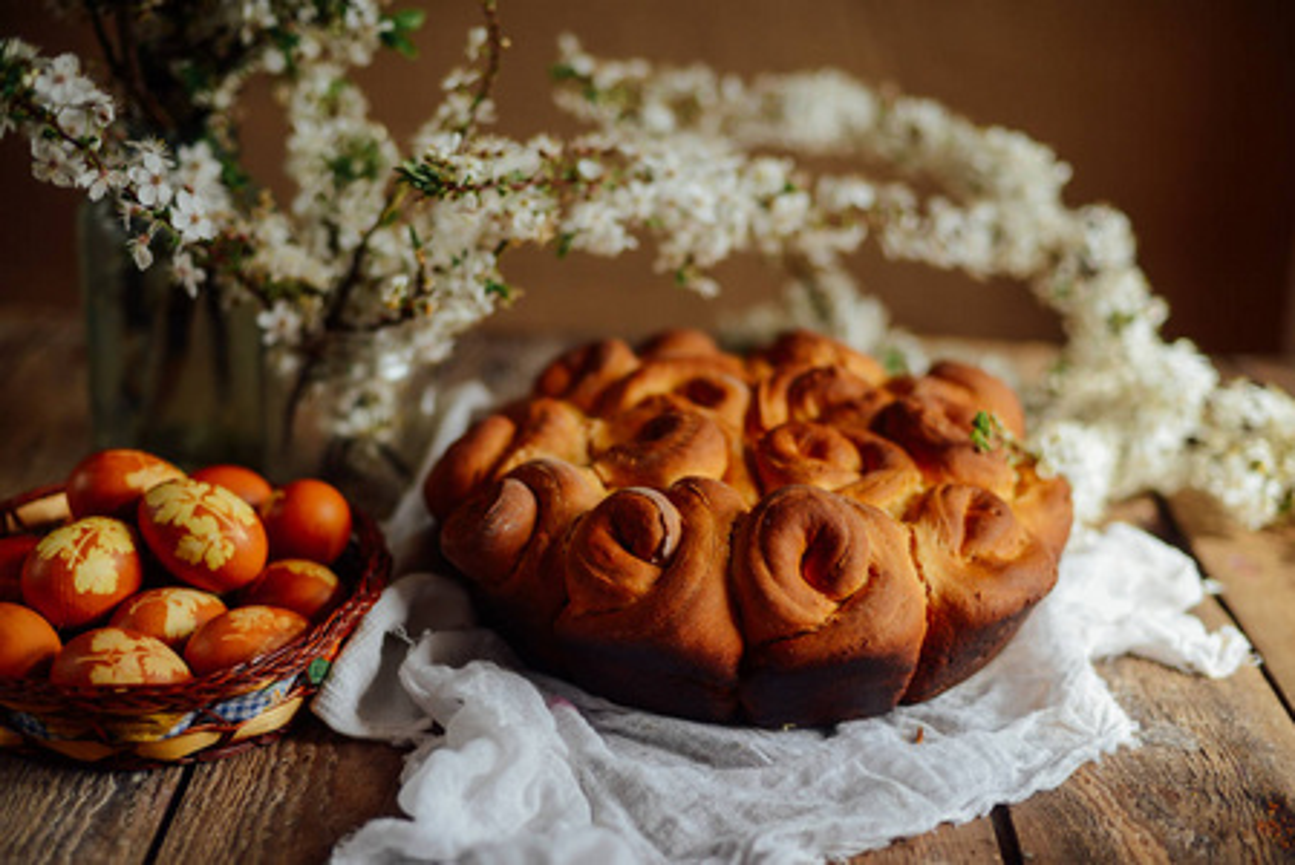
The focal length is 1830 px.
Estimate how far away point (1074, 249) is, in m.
1.102
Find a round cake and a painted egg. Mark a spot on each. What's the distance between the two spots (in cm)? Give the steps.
Round cake: at (754, 529), depth ≈ 78.8 cm
Painted egg: at (116, 661), depth ≈ 74.7 cm
Gap in the image plane ≈ 26.7 cm
Depth gap = 78.8 − 74.7 = 4.1 cm
Straight-line distance = √(gap in the image plane² + depth gap²) = √(26.7² + 4.1²) = 27.0 cm
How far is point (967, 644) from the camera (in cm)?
81.0
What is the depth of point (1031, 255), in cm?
111.4
